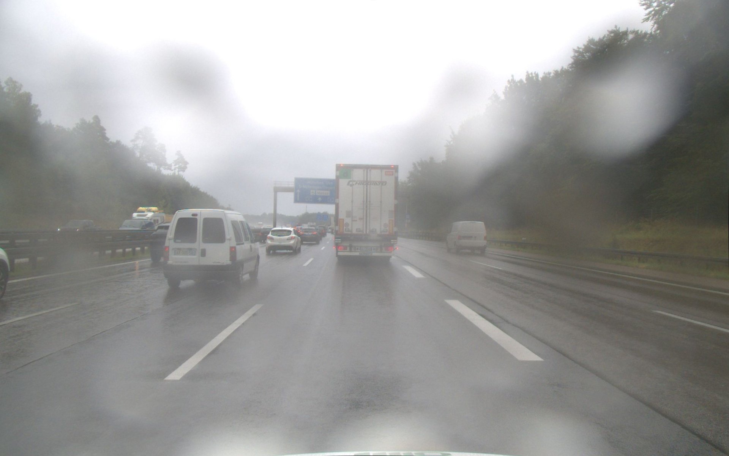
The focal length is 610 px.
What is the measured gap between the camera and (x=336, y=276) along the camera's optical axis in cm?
2507

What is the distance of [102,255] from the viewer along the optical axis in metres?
25.8

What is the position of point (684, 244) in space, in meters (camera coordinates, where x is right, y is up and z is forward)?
(15.27, -0.94, 29.85)

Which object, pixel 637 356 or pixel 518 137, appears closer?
pixel 637 356

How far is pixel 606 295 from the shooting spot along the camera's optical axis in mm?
14722

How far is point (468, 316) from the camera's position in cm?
1071

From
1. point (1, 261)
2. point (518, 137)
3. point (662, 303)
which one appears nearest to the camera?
point (1, 261)

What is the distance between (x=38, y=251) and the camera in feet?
64.4

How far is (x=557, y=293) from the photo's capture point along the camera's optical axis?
14919mm

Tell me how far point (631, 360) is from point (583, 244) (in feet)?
116

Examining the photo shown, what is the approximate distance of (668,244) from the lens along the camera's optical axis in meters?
31.1

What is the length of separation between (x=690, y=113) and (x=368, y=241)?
3214 cm

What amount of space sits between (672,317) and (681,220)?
34.3 meters

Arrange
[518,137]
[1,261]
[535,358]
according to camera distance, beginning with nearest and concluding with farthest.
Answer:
[535,358]
[1,261]
[518,137]

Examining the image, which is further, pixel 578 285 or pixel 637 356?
pixel 578 285

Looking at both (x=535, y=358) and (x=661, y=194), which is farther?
(x=661, y=194)

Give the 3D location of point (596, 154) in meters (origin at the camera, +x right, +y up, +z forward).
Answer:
(24.02, 7.12, 65.15)

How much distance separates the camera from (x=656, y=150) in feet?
156

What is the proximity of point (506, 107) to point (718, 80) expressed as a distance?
41.1 metres

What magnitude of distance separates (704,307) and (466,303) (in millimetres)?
4807

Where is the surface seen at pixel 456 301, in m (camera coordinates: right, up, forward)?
(1.81, -1.54, 12.88)

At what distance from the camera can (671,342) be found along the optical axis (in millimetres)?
8529

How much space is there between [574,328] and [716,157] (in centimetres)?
3759
